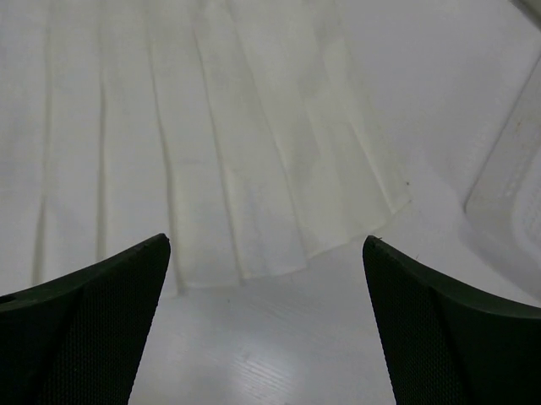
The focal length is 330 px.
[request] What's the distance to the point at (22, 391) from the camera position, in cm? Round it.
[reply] 7
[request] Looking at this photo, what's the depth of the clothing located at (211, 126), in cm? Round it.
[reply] 33
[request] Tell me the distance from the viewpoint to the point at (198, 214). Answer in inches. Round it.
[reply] 13
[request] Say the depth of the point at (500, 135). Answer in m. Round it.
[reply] 0.43
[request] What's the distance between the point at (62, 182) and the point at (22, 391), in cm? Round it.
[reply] 27
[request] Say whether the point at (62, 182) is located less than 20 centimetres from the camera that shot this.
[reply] No
